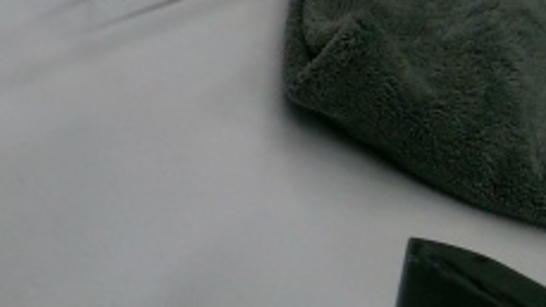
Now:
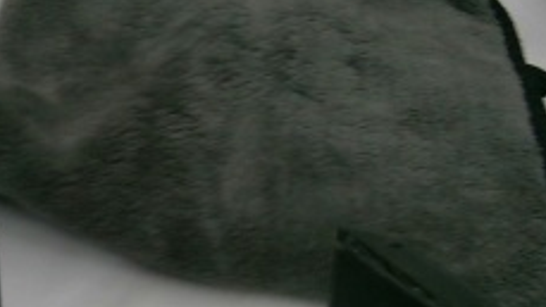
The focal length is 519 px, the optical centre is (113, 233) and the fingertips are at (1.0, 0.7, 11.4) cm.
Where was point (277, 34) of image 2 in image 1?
out of view
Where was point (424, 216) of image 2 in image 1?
out of view
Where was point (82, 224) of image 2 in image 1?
[433, 145]
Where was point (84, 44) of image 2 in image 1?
[387, 17]
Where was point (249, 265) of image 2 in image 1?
out of view
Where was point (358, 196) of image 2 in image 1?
out of view
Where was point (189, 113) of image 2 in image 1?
[516, 68]
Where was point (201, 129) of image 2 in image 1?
[524, 83]
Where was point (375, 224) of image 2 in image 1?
out of view
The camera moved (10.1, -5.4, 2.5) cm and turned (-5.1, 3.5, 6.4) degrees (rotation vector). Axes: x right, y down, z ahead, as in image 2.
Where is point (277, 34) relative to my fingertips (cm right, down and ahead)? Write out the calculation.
Match in image 1: out of view, so can't triangulate
Depth by eye ≈ 19.3 cm
Right of the camera = (x - centre x) × depth / focal length = (277 - 113) × 19.3 / 519 = 6.1 cm
Down from the camera = (y - centre y) × depth / focal length = (34 - 233) × 19.3 / 519 = -7.4 cm
Offset = (right, down, depth) - fingertips = (6.1, -7.4, 19.3) - (1.0, 0.7, 11.4) = (5.1, -8.1, 7.9) cm
Between the fingers? no
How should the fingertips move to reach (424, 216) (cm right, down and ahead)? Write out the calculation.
Match in image 1: out of view, so can't triangulate
Depth by eye ≈ 16.5 cm
Right of the camera = (x - centre x) × depth / focal length = (424 - 113) × 16.5 / 519 = 9.9 cm
Down from the camera = (y - centre y) × depth / focal length = (216 - 233) × 16.5 / 519 = -0.5 cm
Offset = (right, down, depth) - fingertips = (9.9, -0.5, 16.5) - (1.0, 0.7, 11.4) = (8.9, -1.2, 5.1) cm
Between the fingers? no
